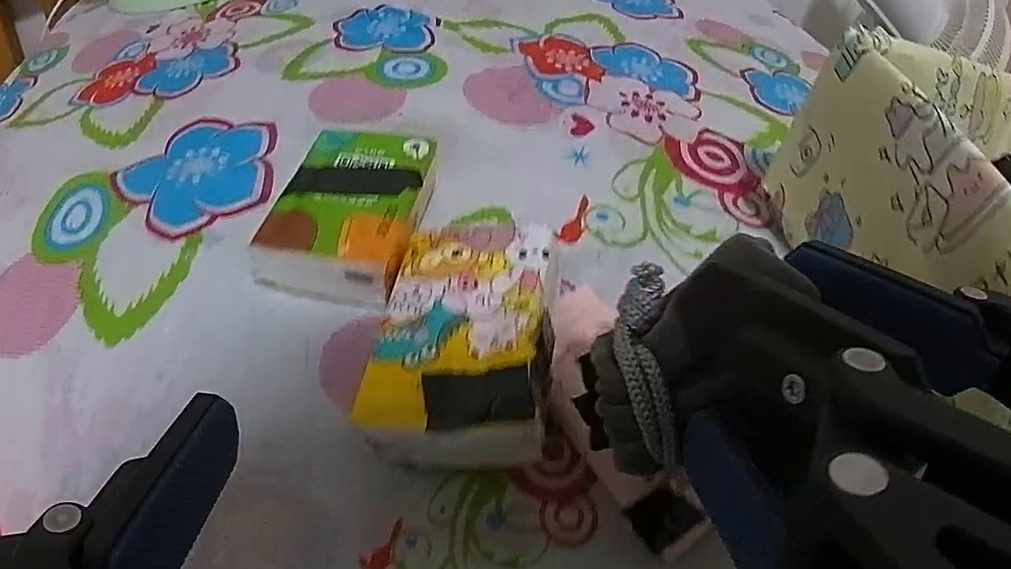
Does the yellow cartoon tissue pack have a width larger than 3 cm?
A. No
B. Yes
B
